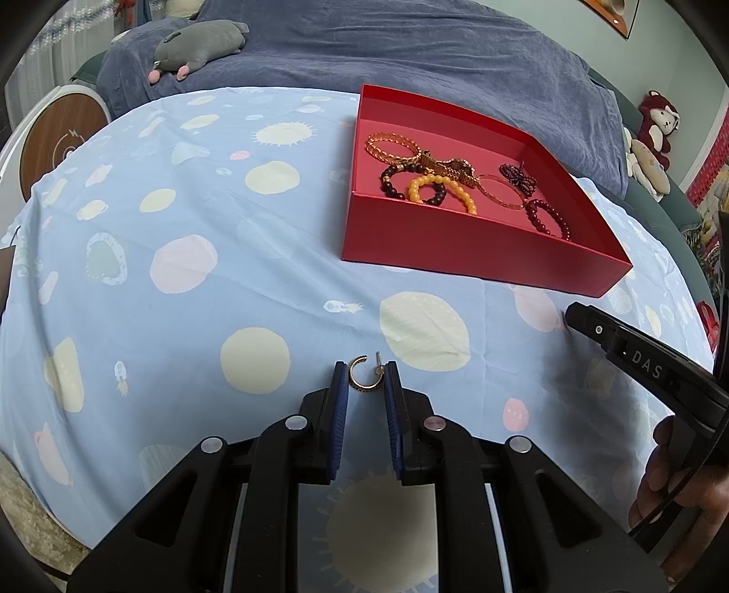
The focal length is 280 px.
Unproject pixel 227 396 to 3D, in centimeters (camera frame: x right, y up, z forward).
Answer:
(-6.2, -4.5, 11.0)

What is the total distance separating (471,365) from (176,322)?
6.30 inches

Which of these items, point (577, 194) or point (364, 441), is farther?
point (577, 194)

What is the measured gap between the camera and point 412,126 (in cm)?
30.1

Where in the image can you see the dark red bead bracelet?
(547, 221)

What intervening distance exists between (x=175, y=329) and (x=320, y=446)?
10.5cm

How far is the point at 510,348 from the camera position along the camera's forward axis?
0.151 meters

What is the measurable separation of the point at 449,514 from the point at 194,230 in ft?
0.651

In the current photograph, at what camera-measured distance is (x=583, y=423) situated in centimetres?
12.6

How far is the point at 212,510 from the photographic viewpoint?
41mm

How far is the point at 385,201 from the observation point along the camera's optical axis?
0.128 metres

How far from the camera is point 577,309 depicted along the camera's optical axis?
6.25 inches

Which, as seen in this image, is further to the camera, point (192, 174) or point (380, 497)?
point (192, 174)

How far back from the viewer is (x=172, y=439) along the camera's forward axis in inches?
3.62

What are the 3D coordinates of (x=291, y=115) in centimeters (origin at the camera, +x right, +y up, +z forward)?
(-9.0, 22.4, 28.6)

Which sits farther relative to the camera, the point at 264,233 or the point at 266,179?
the point at 266,179

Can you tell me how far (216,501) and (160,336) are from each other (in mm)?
106

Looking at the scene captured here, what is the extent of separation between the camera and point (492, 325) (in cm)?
15.8
